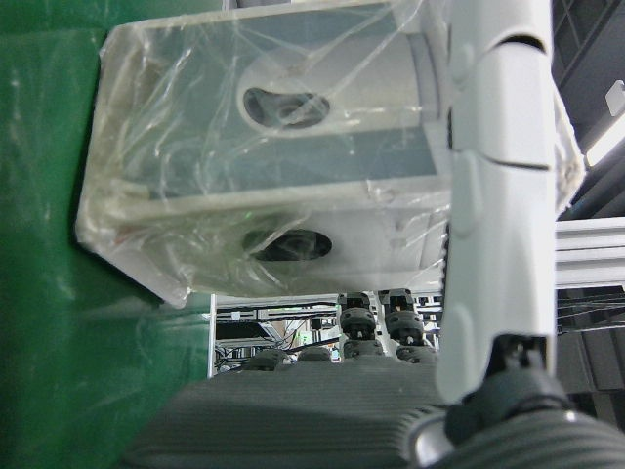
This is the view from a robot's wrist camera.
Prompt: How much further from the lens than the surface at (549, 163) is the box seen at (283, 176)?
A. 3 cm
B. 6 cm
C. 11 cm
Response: B

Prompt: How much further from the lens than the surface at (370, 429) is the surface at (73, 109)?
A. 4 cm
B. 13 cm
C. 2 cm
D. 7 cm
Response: D

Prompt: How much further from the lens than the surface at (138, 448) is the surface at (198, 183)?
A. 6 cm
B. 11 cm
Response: A

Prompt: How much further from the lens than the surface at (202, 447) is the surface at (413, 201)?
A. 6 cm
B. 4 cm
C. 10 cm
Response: A

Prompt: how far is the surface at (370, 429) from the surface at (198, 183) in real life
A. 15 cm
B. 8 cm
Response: B

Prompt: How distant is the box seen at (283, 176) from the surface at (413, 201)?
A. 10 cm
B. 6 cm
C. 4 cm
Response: C

